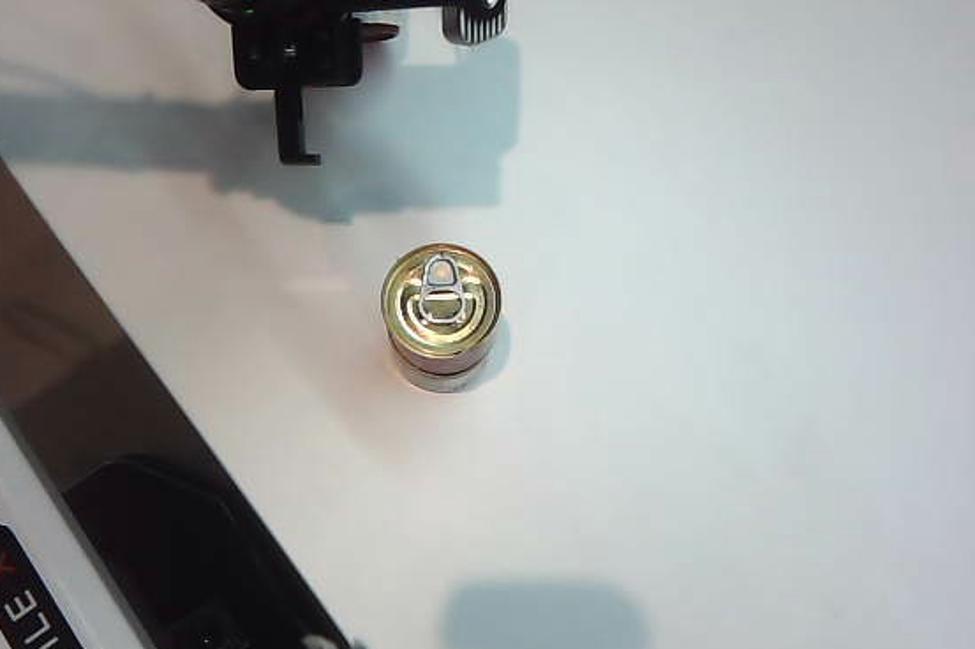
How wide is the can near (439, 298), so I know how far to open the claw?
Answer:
5.1 centimeters.
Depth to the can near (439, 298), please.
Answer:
35.9 centimeters.
